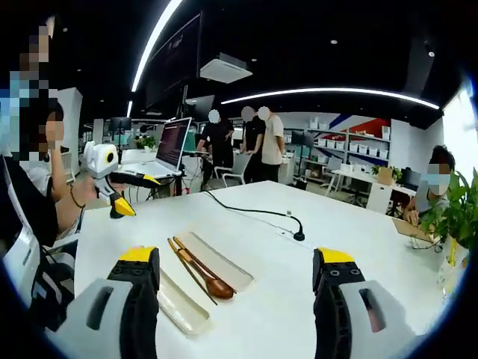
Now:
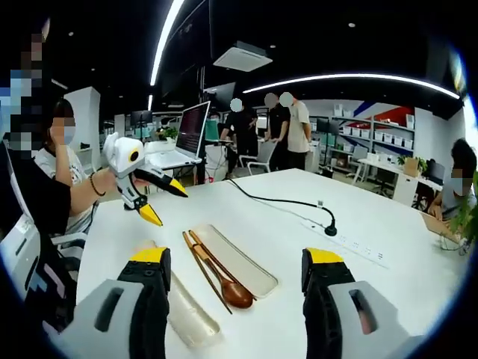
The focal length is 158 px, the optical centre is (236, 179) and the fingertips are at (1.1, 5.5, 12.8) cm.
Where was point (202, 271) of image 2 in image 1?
[188, 271]
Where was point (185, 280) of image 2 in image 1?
[173, 276]
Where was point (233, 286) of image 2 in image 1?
[216, 282]
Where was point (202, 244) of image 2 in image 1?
[186, 248]
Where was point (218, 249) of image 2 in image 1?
[200, 253]
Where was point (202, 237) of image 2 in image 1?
[185, 243]
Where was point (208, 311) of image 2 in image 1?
[197, 302]
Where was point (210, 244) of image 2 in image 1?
[193, 249]
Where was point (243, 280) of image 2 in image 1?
[224, 277]
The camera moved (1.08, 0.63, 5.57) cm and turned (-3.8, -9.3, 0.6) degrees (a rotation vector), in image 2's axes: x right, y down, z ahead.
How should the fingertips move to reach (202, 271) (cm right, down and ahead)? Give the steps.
Same point in image 1: (188, 271)
Lens distortion: too large to triangulate
Estimated depth ≈ 25.1 cm
Right of the camera ≈ -6.3 cm
Down from the camera ≈ 17.1 cm
Offset = (right, down, depth) − fingertips = (-6.3, 17.1, 25.1) − (1.1, 5.5, 12.8) = (-7.4, 11.6, 12.3) cm
Would closing now pinch that exact spot? no
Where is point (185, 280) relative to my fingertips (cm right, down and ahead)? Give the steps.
Same point in image 1: (173, 276)
Lens distortion: too large to triangulate
Estimated depth ≈ 22.7 cm
Right of the camera ≈ -9.0 cm
Down from the camera ≈ 17.8 cm
Offset = (right, down, depth) − fingertips = (-9.0, 17.8, 22.7) − (1.1, 5.5, 12.8) = (-10.1, 12.3, 9.9) cm
Would closing now pinch that exact spot? no
